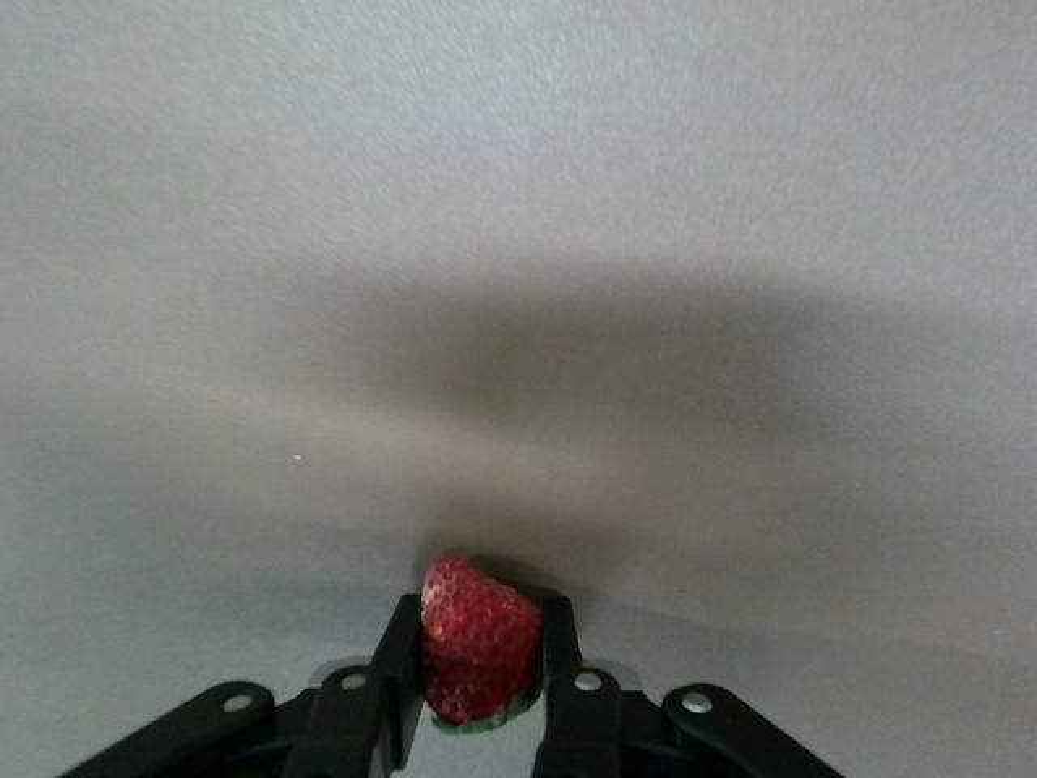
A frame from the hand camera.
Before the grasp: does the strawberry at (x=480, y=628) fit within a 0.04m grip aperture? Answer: Yes
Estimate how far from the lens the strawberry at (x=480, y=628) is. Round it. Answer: ~14cm
